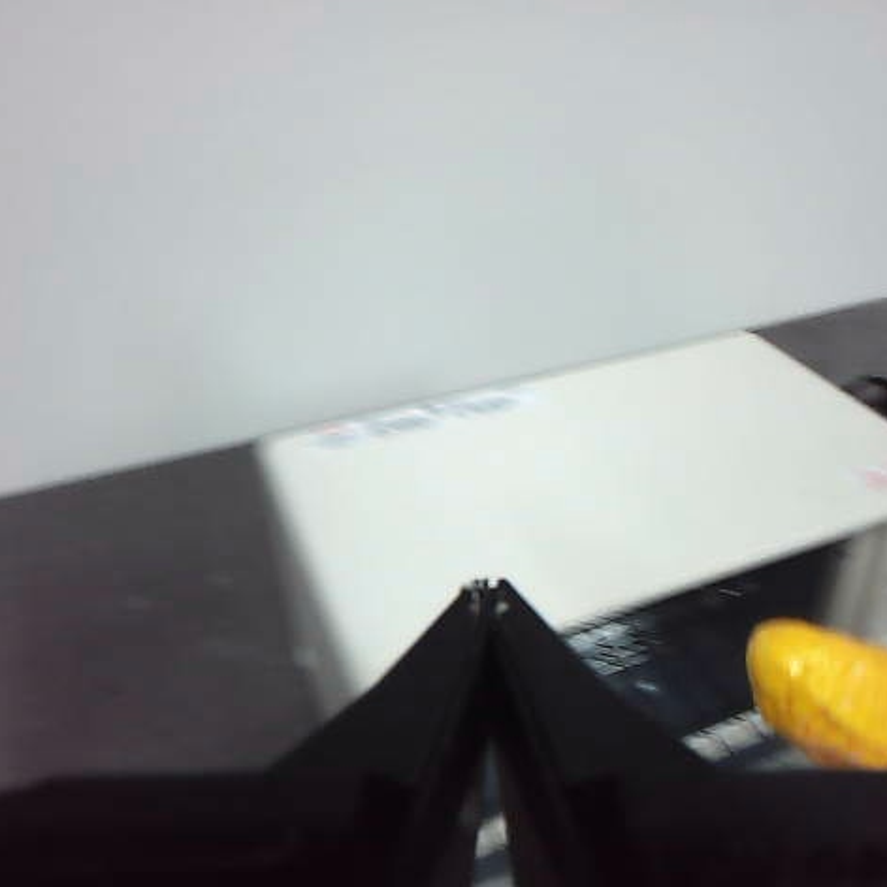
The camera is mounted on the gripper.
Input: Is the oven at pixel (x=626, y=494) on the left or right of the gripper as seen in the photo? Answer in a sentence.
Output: Horizontally, the oven at pixel (x=626, y=494) is offset from the gripper to the right.
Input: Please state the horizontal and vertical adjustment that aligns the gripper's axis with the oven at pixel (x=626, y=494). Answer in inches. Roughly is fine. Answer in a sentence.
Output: Aligning the claw with the oven at pixel (x=626, y=494) in the gripper's frame takes 3 in right and 5 in down.
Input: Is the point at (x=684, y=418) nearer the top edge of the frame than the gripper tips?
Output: Yes.
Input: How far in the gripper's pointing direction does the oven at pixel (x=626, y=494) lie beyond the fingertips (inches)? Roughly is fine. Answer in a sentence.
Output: Along the gripper's pointing direction, the oven at pixel (x=626, y=494) lies ahead of the fingertips by 12 in.
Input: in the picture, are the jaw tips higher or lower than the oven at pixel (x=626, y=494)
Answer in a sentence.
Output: In the picture, the jaw tips appear lower than the oven at pixel (x=626, y=494).
